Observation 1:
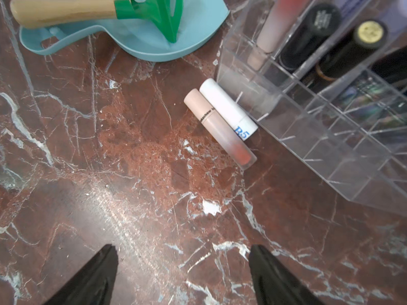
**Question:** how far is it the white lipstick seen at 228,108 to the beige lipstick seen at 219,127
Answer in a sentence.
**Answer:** The distance of the white lipstick seen at 228,108 from the beige lipstick seen at 219,127 is about 1.9 cm.

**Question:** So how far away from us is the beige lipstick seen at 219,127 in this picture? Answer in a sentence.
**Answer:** The distance from the camera to the beige lipstick seen at 219,127 is 17.3 cm.

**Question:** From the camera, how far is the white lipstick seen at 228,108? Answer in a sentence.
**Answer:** Looking through the camera, the white lipstick seen at 228,108 is about 17.4 cm away.

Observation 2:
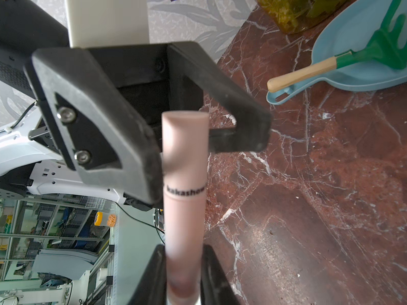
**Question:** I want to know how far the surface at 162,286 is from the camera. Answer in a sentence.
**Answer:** The distance between the lens and the surface at 162,286 is 7.0 cm.

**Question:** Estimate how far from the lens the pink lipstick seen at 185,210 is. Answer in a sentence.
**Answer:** The pink lipstick seen at 185,210 lies at roughly 7.0 cm from the camera.

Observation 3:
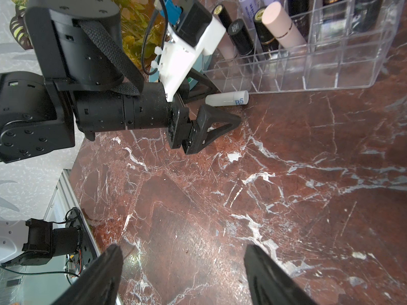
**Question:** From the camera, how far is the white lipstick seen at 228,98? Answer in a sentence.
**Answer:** Along the camera's viewing axis, the white lipstick seen at 228,98 is 27.3 cm out.

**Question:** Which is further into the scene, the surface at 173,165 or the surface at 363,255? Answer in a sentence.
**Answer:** Of the surface at 173,165 and the surface at 363,255, the more distant from the viewpoint is the surface at 173,165.

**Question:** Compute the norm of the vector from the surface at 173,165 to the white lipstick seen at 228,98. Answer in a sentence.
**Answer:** The distance from the surface at 173,165 to the white lipstick seen at 228,98 is 14.9 cm.

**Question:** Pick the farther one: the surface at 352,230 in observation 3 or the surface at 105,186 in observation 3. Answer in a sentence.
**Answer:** Of the surface at 352,230 in observation 3 and the surface at 105,186 in observation 3, the camera is farther from the surface at 105,186 in observation 3.

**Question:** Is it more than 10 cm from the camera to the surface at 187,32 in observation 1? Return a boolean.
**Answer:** true

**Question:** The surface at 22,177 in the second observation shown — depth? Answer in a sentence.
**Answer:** The surface at 22,177 in the second observation shown lies at roughly 29.0 cm from the camera.

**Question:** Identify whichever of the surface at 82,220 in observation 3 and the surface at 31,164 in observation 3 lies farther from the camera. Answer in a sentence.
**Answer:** Of the surface at 82,220 in observation 3 and the surface at 31,164 in observation 3, the one with the larger depth is the surface at 31,164 in observation 3.

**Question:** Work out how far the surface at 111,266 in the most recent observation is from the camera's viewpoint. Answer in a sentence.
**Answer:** The camera sees the surface at 111,266 in the most recent observation at a depth of 7.6 cm.

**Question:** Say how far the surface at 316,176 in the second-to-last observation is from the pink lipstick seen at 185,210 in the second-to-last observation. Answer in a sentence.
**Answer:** Measured in 3D, the distance from the surface at 316,176 in the second-to-last observation to the pink lipstick seen at 185,210 in the second-to-last observation is 26.3 cm.

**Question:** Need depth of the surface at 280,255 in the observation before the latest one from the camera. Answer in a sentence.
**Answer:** Judging by eye, the surface at 280,255 in the observation before the latest one is 27.3 cm from the camera.

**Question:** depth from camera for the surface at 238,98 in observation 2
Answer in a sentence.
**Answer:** The surface at 238,98 in observation 2 is at a depth of 7.6 cm.

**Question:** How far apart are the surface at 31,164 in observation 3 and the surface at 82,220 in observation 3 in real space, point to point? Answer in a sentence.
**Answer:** The distance separating the surface at 31,164 in observation 3 and the surface at 82,220 in observation 3 is roughly 31.5 cm.

